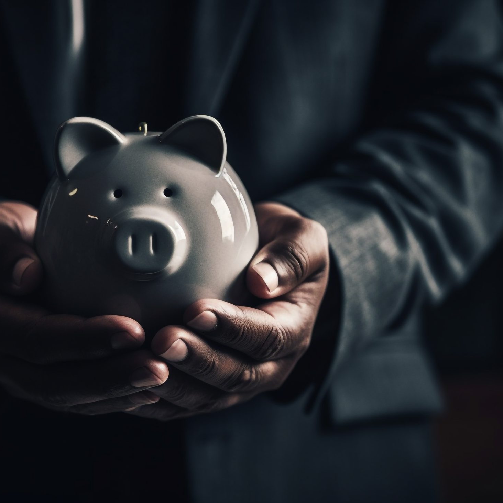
> For a two-finger grasp, how wide is the white ceramic piggy bank?
4.4 inches.
> Find the depth of the white ceramic piggy bank.
16.5 inches.
